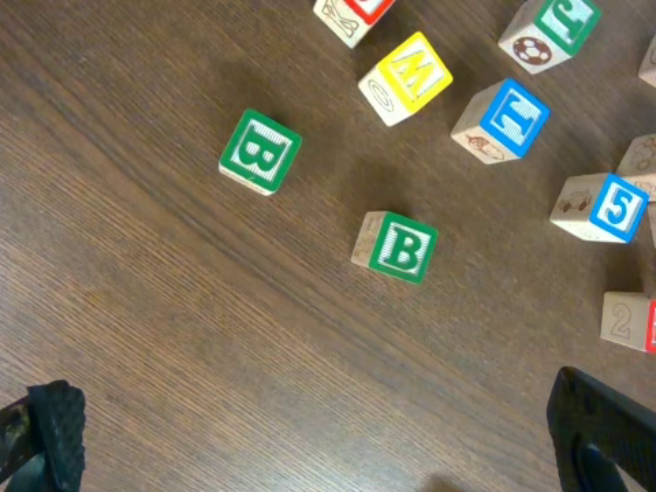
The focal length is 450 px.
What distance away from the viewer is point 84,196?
21.6 cm

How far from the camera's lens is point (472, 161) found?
263 mm

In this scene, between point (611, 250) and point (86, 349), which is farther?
point (611, 250)

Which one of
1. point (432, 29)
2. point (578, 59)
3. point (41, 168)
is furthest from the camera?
point (578, 59)

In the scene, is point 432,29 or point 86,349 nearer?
point 86,349

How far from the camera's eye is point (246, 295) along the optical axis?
23.8 cm

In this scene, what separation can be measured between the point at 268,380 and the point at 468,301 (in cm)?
12.5

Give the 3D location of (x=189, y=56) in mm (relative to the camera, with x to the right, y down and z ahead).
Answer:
(-72, -98, 224)

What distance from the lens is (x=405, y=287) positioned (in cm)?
25.8

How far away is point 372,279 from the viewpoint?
253mm

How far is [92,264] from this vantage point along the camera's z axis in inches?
8.63

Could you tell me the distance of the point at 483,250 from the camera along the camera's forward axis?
0.27 m

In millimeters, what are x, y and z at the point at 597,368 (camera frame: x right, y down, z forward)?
(171, 78, 290)

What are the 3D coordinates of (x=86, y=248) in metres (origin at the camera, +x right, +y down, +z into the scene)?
(-0.123, 0.001, 0.218)

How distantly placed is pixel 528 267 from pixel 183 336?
0.673ft

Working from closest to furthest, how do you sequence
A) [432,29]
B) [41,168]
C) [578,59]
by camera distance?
[41,168] < [432,29] < [578,59]

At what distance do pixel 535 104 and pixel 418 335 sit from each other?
0.14m

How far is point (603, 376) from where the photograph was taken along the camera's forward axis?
291 millimetres

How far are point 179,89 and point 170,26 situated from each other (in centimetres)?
3.2

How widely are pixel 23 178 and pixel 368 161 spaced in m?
0.18

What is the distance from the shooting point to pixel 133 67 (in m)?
0.22

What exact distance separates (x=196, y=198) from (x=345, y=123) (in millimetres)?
90
